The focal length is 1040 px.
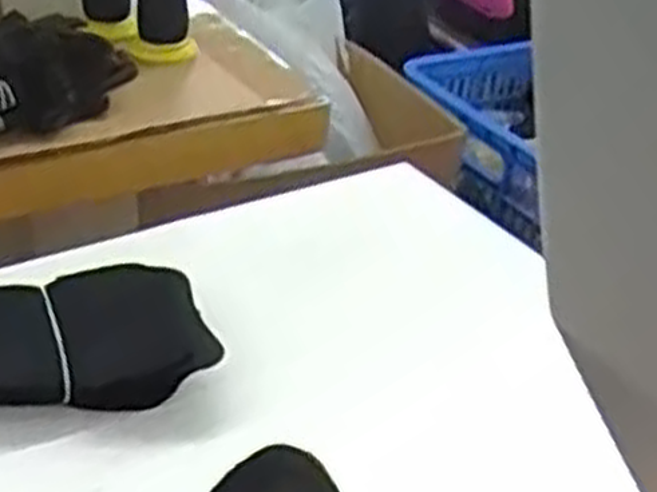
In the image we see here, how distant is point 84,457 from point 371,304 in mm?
254

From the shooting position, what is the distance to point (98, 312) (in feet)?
1.865

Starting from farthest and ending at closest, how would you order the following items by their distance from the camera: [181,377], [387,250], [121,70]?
[121,70] > [387,250] > [181,377]

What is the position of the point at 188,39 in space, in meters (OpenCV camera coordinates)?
(-0.123, -0.179, 0.902)

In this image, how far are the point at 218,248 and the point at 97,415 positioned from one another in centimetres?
18.2

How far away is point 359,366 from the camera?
0.688m

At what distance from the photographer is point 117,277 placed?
593 mm

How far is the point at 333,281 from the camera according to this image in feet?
2.319

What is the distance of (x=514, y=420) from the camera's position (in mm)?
704

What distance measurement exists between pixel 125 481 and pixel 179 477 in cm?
2.8

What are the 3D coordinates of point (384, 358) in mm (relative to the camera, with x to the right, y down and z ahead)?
(37, 76, 704)

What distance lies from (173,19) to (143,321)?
0.415 m

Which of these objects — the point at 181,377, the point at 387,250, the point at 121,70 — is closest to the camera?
the point at 181,377

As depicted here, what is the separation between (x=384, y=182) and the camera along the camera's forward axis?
73.7cm

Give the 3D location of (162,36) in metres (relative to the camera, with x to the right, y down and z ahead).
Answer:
(-0.145, -0.181, 0.899)

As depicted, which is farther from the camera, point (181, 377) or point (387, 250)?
point (387, 250)

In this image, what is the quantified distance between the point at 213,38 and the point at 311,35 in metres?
0.445

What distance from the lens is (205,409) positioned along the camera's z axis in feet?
1.798

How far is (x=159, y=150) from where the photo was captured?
807mm

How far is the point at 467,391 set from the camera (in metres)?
0.707

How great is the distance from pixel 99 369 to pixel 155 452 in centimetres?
5.4
